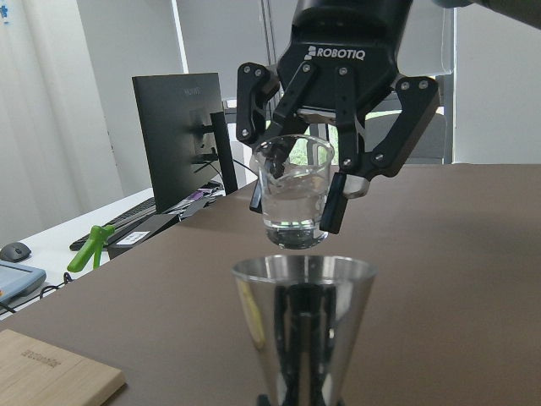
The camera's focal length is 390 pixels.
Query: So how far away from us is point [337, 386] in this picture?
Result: 12.1 centimetres
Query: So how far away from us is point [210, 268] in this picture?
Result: 69.5 centimetres
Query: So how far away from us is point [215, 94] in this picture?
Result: 129.4 centimetres
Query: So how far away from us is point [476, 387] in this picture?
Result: 37.5 centimetres
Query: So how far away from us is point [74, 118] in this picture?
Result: 235.8 centimetres
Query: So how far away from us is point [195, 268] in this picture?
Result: 70.2 centimetres
